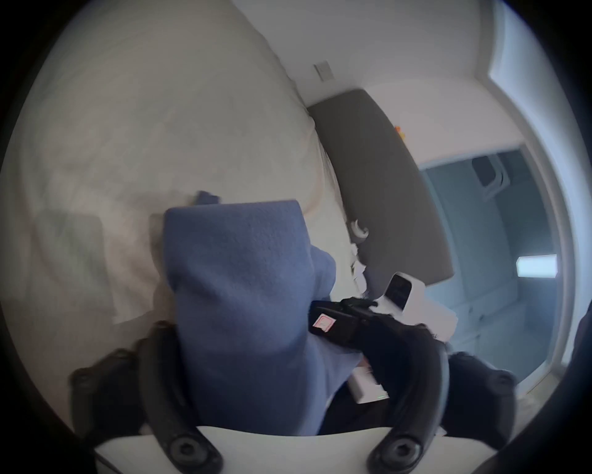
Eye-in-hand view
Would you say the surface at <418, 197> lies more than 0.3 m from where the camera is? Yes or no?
Yes.
